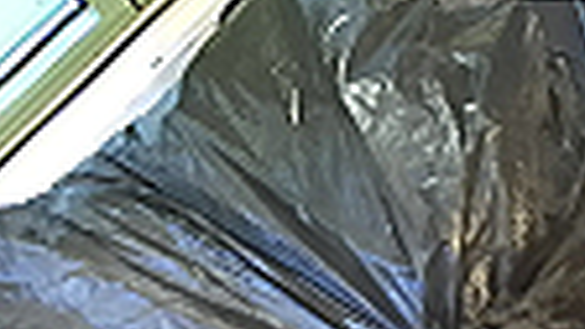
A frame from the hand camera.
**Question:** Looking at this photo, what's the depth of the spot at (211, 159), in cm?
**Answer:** 15.9 centimetres

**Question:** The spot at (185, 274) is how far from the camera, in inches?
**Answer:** 5.9 inches

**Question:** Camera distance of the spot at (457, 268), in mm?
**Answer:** 119 millimetres

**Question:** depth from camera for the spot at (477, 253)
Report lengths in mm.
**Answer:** 121 millimetres

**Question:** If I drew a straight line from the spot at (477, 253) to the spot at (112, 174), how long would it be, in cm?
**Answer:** 13.1 centimetres

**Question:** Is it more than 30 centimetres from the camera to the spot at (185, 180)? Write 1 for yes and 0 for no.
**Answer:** 0

